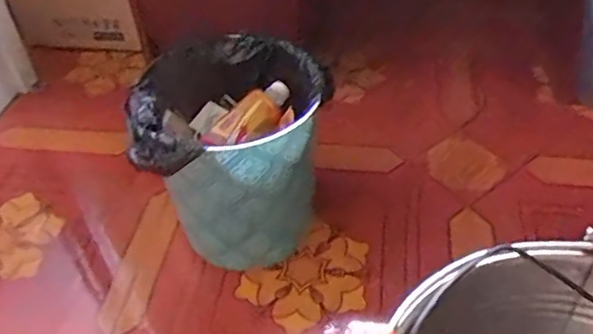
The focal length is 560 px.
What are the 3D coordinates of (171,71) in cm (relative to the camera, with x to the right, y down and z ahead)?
(-17.3, -13.3, 77.5)

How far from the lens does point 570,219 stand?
0.850 metres

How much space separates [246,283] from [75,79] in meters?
0.630

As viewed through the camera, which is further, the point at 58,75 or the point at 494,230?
the point at 58,75

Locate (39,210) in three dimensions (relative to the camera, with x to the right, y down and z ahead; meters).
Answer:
(-0.423, 0.071, 0.918)

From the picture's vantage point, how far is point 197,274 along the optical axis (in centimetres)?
83.1

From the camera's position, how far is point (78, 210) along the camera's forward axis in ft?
3.062

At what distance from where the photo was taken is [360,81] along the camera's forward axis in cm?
114.2

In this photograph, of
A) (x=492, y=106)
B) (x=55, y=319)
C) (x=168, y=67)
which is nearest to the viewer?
(x=168, y=67)

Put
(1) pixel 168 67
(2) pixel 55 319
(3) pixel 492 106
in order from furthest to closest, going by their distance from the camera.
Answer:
(3) pixel 492 106 → (2) pixel 55 319 → (1) pixel 168 67

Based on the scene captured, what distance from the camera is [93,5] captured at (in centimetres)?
121.3

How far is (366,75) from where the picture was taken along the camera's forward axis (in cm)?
116.8

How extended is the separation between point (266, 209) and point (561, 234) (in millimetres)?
451

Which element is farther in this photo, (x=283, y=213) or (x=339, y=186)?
(x=339, y=186)

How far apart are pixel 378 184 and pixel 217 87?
0.323m

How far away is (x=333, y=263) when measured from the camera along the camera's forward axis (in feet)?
2.718

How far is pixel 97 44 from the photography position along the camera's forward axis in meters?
1.215

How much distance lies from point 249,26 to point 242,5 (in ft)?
0.232

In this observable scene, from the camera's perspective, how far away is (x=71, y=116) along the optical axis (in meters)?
1.073

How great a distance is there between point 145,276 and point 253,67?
0.351 m

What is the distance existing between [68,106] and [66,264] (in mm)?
370

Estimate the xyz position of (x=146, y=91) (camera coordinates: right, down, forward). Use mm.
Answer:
(-189, -94, 699)
